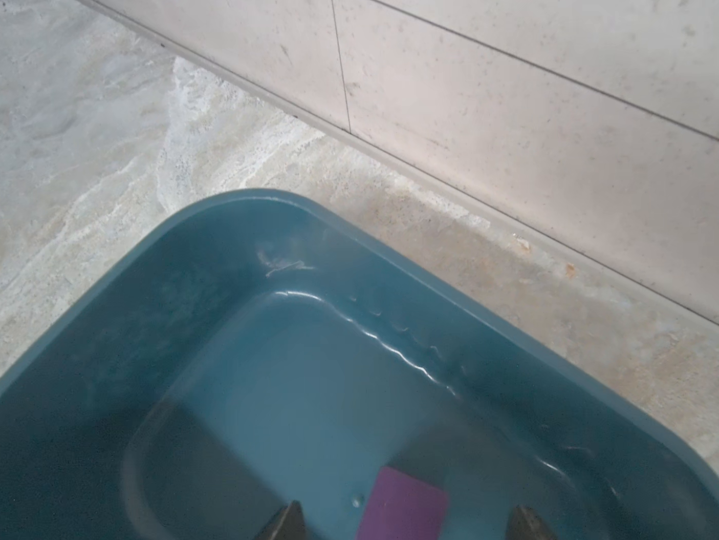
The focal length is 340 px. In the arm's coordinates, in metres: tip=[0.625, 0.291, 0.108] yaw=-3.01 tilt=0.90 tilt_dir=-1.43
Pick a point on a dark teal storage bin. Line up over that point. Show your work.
Dark teal storage bin: at (87, 371)
Going straight down, the gripper lands at: (408, 510)
Error right in the image ~ -0.134 m
Error up in the image ~ 0.046 m
Image right, in the arm's axes = (cos(yaw), sin(yaw)) = (cos(-3.01), sin(-3.01)) = (-0.991, -0.131)
Image up, in the arm's axes = (-sin(yaw), cos(yaw)) = (0.131, -0.991)
Move = error right * image right + error up * image up = -0.134 * (-0.991, -0.131) + 0.046 * (0.131, -0.991) = (0.139, -0.028) m
Target = tip + move = (0.625, 0.291) + (0.139, -0.028) = (0.764, 0.263) m
Length of the move = sqrt(0.139**2 + (-0.028)**2) = 0.142 m
Lined up before the move (within 0.02 m)? 0.142 >= 0.02, so no
